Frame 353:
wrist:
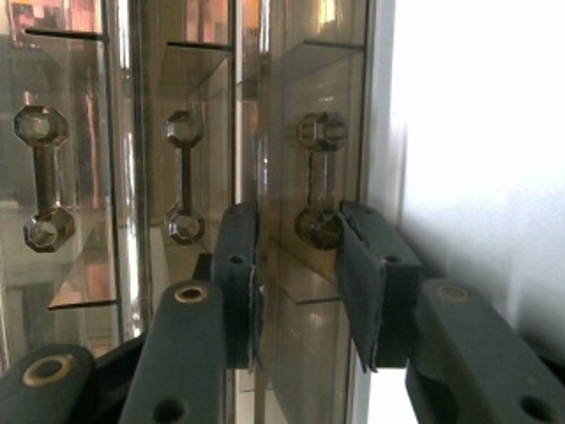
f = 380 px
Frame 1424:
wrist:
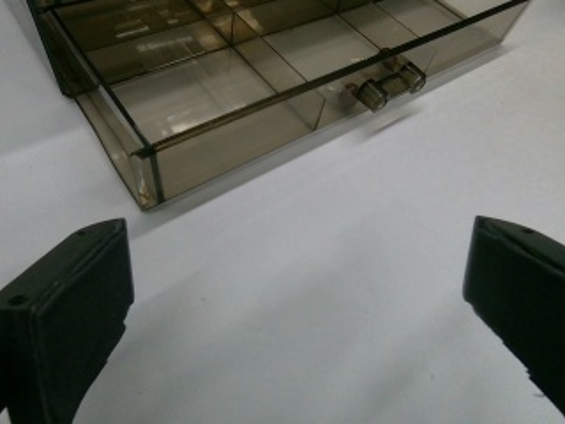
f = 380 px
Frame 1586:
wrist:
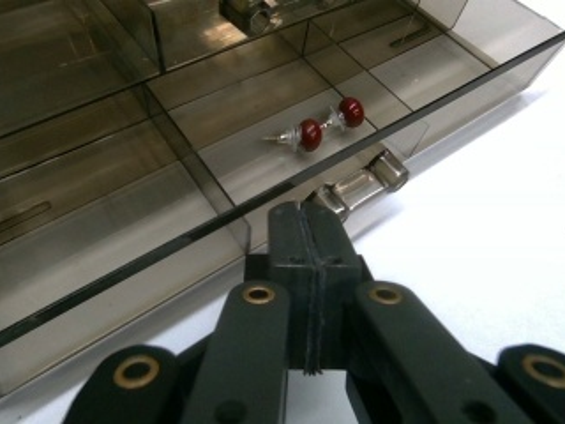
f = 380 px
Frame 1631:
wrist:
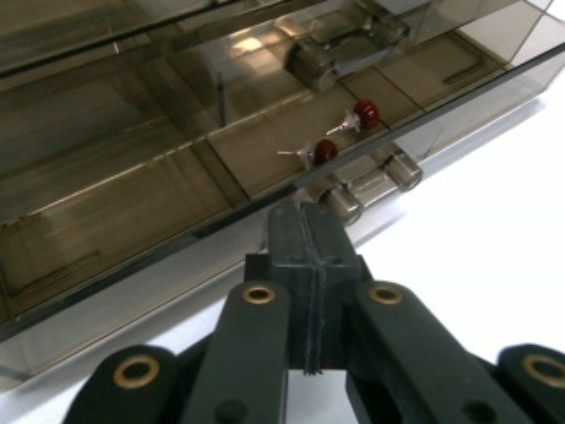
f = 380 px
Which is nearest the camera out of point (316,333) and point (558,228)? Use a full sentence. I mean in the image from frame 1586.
Between point (316,333) and point (558,228), the one closer to the camera is point (316,333).

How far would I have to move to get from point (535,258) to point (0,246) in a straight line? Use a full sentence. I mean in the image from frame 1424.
From point (535,258) to point (0,246) it is 144 mm.

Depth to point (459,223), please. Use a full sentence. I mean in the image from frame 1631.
The photo places point (459,223) at a depth of 142 mm.

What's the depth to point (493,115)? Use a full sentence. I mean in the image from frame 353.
Relative to the camera, point (493,115) sits at a depth of 76 mm.

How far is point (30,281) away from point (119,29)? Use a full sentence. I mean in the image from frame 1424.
A string stretched from point (30,281) to point (119,29) would measure 131 mm.

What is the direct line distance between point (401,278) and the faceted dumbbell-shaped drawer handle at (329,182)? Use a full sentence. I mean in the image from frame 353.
The straight-line distance between point (401,278) and the faceted dumbbell-shaped drawer handle at (329,182) is 33 mm.

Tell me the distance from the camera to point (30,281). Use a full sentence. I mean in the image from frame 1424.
Looking through the camera, point (30,281) is about 63 mm away.

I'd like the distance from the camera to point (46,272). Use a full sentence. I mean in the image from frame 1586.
Point (46,272) sits 110 mm from the camera.

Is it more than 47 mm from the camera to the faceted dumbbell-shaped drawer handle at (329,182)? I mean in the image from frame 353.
Yes.

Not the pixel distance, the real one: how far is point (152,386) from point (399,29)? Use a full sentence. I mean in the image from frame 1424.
The direct distance between point (152,386) and point (399,29) works out to 224 mm.

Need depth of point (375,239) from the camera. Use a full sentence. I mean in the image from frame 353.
The camera sees point (375,239) at a depth of 81 mm.

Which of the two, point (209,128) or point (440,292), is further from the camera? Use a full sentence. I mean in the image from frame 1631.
Between point (209,128) and point (440,292), the greater distance from the camera belongs to point (440,292).

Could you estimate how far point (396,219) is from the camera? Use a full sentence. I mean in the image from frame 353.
The distance between the lens and point (396,219) is 90 mm.

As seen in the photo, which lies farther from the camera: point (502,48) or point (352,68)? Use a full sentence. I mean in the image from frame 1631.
From the camera's viewpoint, the farther of point (502,48) and point (352,68) is point (502,48).

